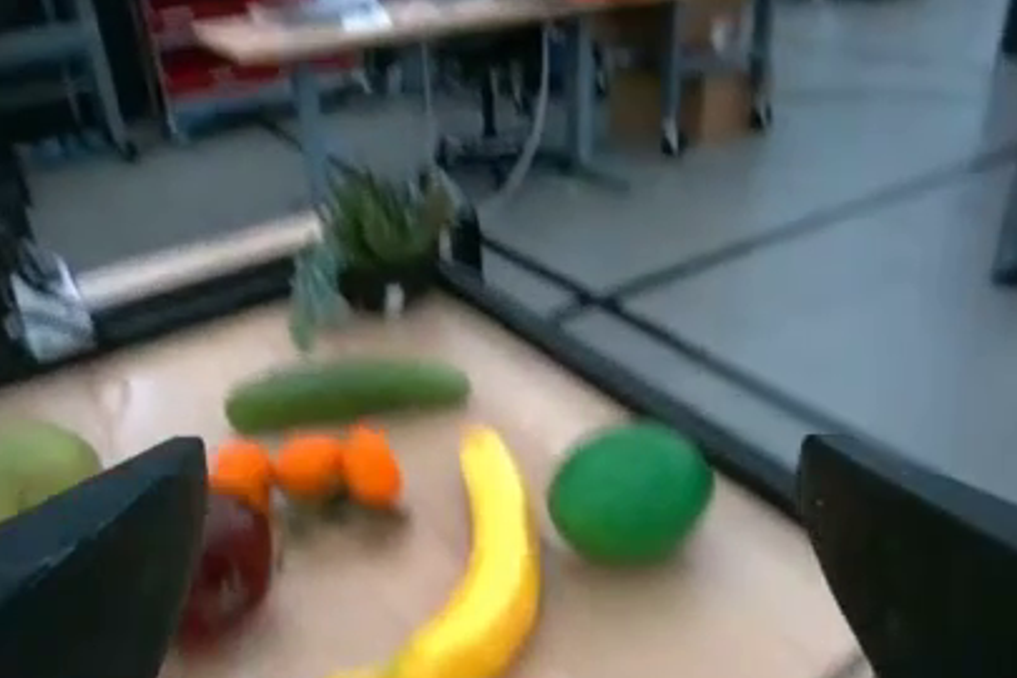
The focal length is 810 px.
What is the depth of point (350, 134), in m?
4.08
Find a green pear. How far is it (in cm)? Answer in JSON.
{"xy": [31, 458], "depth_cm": 43.7}
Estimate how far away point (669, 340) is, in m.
2.21
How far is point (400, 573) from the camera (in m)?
0.42
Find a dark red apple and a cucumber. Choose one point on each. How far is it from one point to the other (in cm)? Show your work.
Dark red apple: pixel (232, 576), depth ≈ 37.1 cm
Cucumber: pixel (322, 390), depth ≈ 53.8 cm
Difference in the image plane ≈ 7.6 cm
Depth difference = 53.8 - 37.1 = 16.7 cm
Total distance = √(difference in the image plane² + depth difference²) = √(7.6² + 16.7²) = 18.3 cm
